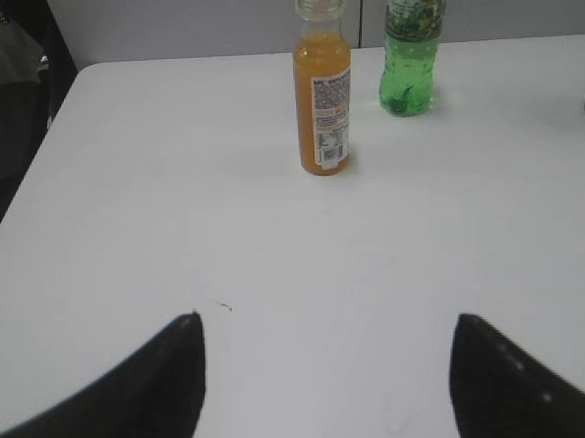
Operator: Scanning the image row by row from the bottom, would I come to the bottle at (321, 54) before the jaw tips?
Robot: no
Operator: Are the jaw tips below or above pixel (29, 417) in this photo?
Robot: above
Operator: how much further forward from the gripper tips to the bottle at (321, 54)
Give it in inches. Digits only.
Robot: 13.2
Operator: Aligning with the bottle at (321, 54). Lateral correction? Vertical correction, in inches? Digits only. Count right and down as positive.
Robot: (0.0, -2.4)
